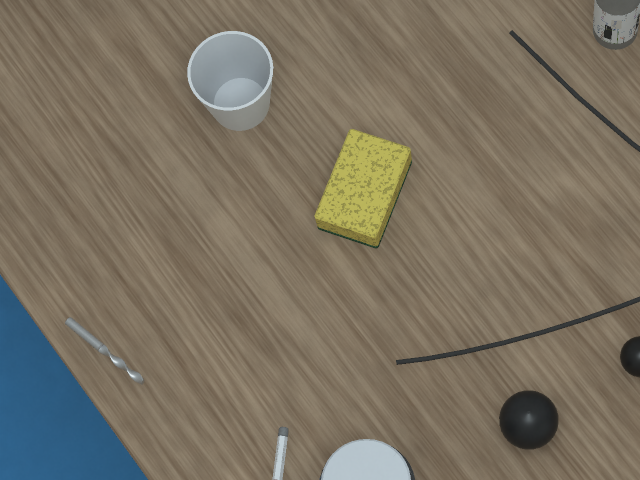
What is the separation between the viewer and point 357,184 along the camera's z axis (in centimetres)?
224.2

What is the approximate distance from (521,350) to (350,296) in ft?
0.58

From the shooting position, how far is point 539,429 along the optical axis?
2129 mm

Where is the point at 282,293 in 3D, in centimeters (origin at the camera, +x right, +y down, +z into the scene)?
(-3.7, 5.3, 224.9)

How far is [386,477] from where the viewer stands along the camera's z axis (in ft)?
6.74

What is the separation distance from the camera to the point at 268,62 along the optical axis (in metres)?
2.25

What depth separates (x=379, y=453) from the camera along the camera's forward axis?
2.06 m

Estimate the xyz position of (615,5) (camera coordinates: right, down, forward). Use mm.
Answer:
(290, -230, 2211)

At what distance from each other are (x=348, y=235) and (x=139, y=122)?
256 millimetres

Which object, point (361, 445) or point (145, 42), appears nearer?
point (361, 445)

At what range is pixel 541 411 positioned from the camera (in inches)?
83.88

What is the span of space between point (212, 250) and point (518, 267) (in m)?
0.31

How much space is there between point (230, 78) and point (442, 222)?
269 mm

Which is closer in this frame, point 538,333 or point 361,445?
point 361,445

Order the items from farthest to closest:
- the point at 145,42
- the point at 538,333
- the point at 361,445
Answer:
the point at 145,42 > the point at 538,333 > the point at 361,445

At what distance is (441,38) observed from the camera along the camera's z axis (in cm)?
232.6

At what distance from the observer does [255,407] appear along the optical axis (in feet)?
7.26
